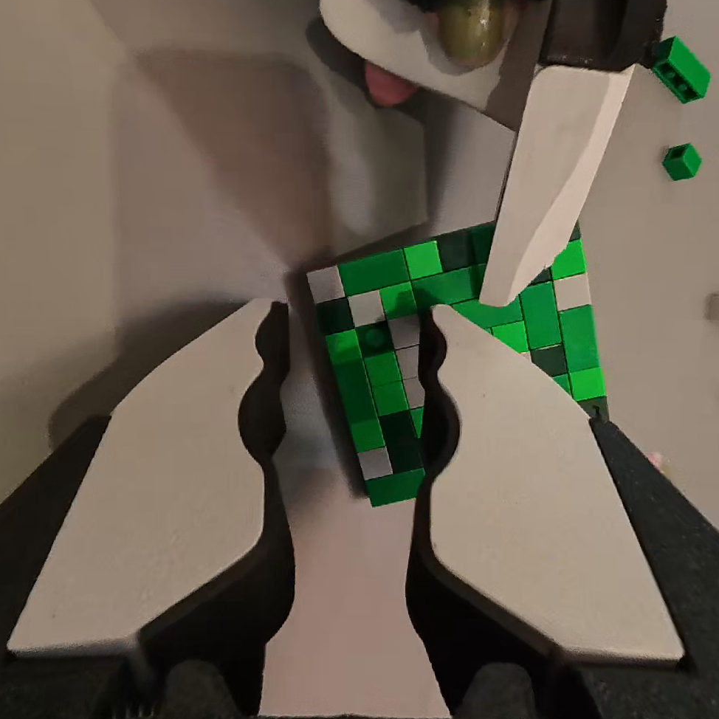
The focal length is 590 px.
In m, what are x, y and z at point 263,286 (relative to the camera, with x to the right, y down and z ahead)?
(-0.024, -0.018, 0.144)

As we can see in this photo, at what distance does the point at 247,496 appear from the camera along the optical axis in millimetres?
79

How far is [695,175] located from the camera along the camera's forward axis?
0.23m

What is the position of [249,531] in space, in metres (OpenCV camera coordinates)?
(-0.014, 0.021, 0.074)

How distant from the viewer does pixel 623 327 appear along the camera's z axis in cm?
21.5

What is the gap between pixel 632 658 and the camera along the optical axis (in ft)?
0.20

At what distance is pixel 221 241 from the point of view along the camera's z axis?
0.14 metres

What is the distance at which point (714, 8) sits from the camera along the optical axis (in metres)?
0.23

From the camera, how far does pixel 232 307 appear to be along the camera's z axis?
0.14m

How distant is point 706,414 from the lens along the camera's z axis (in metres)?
0.24

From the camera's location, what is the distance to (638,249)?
0.22 metres

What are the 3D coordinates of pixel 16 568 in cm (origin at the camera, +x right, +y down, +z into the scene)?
(-4.0, 2.4, 6.9)
